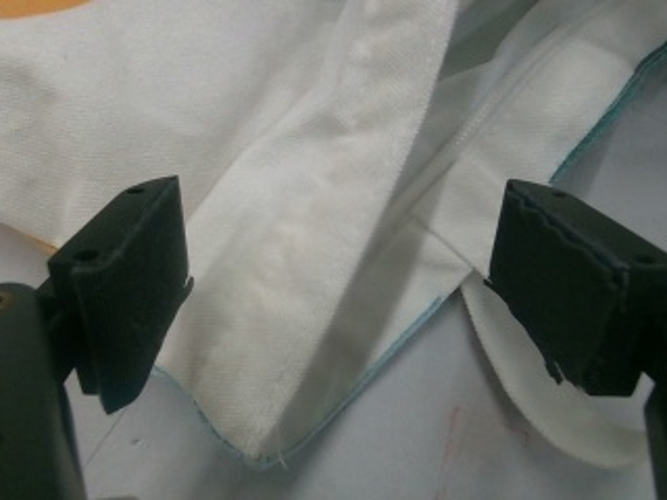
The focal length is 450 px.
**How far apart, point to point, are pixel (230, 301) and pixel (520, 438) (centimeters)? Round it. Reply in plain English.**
The actual distance between pixel (230, 301) and pixel (520, 438) is close to 10 cm.

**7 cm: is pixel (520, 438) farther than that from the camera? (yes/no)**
Yes

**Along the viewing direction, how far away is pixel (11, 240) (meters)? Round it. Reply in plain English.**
The z-distance from the camera to pixel (11, 240) is 0.15 m.

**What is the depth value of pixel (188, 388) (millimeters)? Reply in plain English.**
From the lens, pixel (188, 388) is about 115 mm away.

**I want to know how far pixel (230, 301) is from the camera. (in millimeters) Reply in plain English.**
The estimated depth of pixel (230, 301) from the camera is 120 mm.

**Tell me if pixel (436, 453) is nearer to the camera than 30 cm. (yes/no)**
Yes

